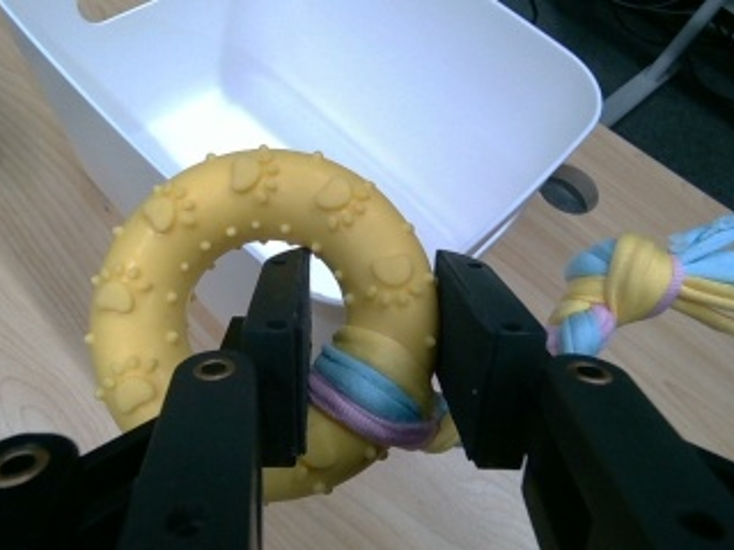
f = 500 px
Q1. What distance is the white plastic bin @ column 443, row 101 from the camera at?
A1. The white plastic bin @ column 443, row 101 sits about 30.3 centimetres away.

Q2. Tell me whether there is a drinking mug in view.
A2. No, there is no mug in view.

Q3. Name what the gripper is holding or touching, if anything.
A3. a yellow ring toy

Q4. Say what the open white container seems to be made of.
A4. It seems to be made of smooth plastic.

